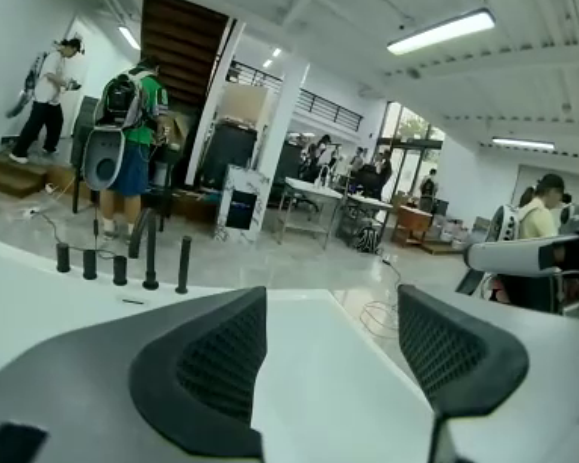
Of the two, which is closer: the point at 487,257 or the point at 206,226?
the point at 487,257

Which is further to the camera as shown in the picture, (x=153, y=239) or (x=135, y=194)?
(x=135, y=194)

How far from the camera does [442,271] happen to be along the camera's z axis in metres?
3.290

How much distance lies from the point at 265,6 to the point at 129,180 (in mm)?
2535

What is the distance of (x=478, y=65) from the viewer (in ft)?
5.070

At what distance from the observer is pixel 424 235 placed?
429.9 cm

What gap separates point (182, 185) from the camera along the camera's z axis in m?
2.920

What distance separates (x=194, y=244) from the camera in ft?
7.718

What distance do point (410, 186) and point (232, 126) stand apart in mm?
4153

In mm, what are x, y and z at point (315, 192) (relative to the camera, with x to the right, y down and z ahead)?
(320, -483, 2848)

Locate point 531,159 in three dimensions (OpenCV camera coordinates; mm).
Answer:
(5258, -1312, 3134)

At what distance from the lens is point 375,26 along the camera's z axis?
1.834 m

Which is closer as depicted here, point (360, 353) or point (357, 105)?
point (360, 353)

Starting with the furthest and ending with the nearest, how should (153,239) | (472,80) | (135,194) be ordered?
1. (472,80)
2. (135,194)
3. (153,239)

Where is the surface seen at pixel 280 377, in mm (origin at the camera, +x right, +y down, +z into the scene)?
(-34, 383, 579)

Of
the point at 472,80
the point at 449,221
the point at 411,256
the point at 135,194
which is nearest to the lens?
the point at 135,194

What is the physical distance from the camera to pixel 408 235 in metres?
4.170

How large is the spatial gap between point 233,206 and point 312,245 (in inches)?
48.60

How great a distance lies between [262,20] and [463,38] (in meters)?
2.414

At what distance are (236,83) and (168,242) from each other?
3.398 metres

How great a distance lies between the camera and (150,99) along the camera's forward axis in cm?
140.3

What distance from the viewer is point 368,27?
1.909 m

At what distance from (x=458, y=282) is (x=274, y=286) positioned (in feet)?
9.285
